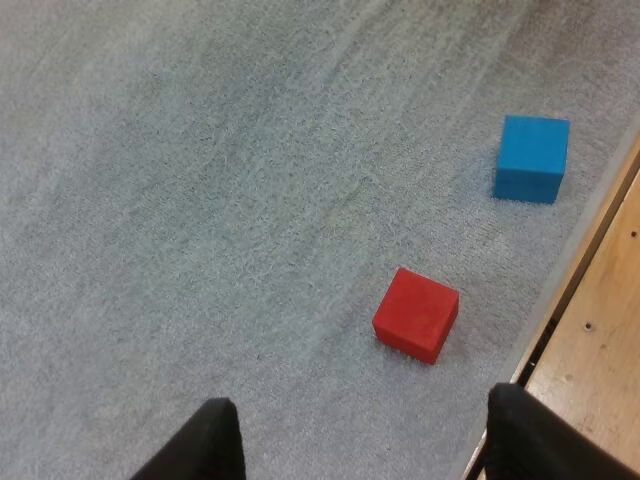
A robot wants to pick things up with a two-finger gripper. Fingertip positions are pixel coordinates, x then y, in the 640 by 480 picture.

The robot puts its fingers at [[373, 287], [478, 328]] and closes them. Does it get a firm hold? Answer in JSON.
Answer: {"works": true}

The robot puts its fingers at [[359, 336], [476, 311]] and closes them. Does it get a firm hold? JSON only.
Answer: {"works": true}

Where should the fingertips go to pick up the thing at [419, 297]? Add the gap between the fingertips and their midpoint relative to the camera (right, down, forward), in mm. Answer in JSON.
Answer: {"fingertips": [[373, 301], [464, 344]], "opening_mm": 62, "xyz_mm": [53, 45, 380]}

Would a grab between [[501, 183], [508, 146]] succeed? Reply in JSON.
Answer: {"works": false, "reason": "too_narrow"}

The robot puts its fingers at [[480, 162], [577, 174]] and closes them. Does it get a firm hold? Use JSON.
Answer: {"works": true}

